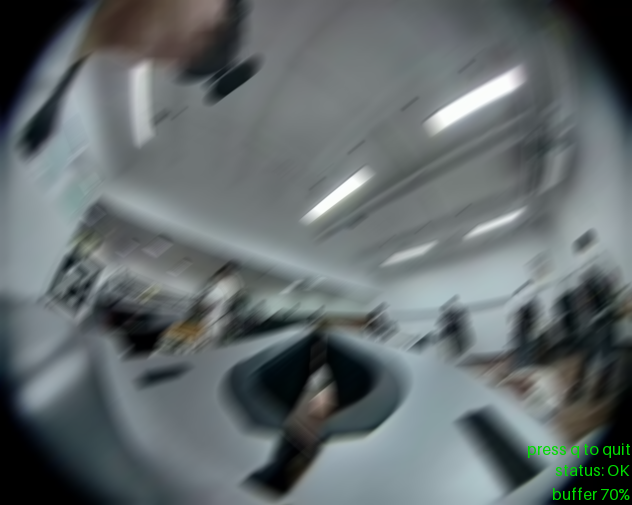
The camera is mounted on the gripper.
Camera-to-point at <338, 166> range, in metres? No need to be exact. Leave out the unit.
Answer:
2.4
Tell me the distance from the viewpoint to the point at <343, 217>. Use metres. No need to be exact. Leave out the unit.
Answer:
3.5
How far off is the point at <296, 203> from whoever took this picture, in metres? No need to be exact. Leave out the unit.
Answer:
3.4
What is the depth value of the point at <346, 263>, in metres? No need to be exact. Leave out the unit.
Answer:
4.6
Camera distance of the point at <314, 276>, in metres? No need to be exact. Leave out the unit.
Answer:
3.7
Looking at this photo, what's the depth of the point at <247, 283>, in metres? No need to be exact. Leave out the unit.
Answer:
5.0
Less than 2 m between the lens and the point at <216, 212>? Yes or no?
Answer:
No.
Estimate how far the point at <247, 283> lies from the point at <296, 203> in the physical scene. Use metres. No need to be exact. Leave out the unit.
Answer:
3.4
